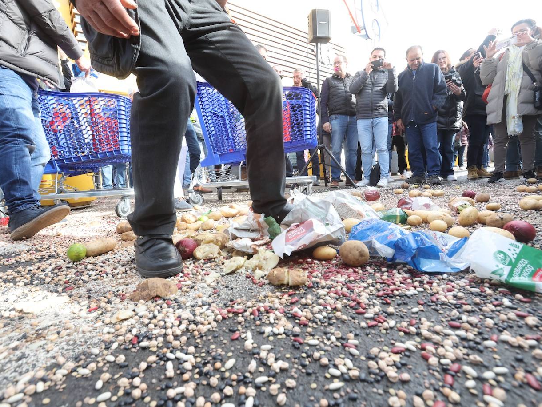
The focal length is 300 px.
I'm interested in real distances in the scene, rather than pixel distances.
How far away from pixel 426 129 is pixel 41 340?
466cm

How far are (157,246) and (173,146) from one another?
0.39 meters

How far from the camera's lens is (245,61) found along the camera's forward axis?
51.9 inches

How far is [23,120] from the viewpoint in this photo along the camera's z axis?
1903mm

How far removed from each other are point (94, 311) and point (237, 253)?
582 mm

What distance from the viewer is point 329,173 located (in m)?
6.46

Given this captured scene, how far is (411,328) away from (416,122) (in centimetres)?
416

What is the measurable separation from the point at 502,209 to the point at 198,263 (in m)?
1.98

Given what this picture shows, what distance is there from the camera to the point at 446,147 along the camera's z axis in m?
4.66

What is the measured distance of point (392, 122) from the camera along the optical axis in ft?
18.8

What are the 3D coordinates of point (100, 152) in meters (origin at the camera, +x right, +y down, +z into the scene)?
(-1.68, -0.50, 2.93)

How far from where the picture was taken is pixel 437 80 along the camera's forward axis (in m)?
4.20

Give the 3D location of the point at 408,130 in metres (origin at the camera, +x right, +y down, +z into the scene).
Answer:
(1.98, -1.05, 4.34)

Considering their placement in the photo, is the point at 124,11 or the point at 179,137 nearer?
the point at 124,11

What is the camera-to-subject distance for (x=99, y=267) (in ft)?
4.22

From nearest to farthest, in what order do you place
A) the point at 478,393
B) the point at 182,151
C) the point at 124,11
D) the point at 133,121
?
1. the point at 478,393
2. the point at 124,11
3. the point at 133,121
4. the point at 182,151

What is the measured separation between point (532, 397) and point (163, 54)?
4.20 feet

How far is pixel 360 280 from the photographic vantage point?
1.00 metres

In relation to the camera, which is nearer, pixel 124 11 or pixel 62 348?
pixel 62 348

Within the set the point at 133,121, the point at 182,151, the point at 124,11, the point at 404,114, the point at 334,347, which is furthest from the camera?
the point at 404,114

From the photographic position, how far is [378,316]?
777mm

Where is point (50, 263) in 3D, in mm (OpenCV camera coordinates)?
(-1031, 278, 1393)

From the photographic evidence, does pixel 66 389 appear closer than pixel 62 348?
Yes
